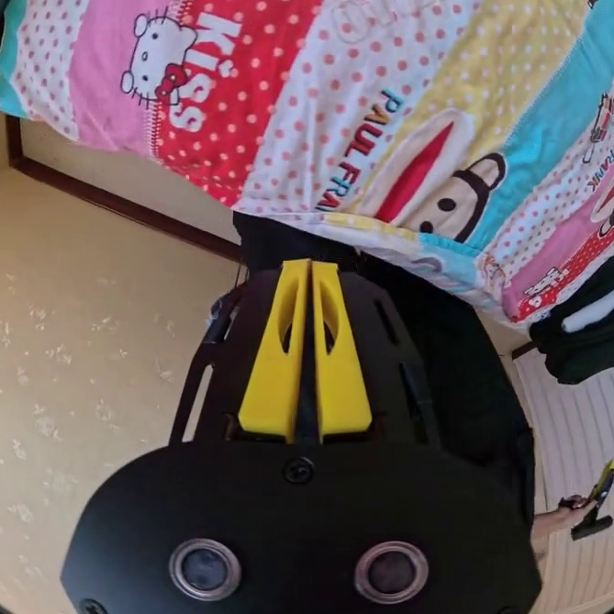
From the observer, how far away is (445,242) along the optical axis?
0.262 metres

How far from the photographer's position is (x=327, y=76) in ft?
0.455

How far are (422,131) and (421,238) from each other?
110 mm

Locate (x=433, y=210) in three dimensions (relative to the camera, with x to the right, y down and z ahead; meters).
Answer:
(0.133, -0.097, 0.237)

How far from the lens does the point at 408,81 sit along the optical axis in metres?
0.138

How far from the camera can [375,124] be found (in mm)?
169

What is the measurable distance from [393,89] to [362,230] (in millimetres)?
131

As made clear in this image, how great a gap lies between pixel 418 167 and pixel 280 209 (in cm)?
14.3

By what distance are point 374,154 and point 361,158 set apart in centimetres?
1.3

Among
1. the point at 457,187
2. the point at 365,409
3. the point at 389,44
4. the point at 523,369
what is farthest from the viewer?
the point at 523,369

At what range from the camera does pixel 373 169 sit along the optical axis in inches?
7.95

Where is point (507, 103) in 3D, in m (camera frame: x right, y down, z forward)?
(0.181, -0.173, 0.139)

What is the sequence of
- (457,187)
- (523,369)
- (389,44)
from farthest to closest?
(523,369) → (457,187) → (389,44)

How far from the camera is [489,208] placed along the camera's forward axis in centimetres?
23.7

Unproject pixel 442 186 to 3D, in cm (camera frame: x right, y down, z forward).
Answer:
(13.5, -11.5, 21.6)

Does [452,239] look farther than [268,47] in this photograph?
Yes

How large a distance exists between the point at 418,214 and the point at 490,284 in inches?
6.80

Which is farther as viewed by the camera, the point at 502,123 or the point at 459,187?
the point at 459,187

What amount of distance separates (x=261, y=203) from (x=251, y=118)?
9.0cm

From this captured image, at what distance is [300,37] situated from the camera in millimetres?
118

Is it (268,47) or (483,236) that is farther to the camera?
(483,236)

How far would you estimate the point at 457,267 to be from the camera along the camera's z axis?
10.80 inches

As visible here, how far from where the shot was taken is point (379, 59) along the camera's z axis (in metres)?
0.127
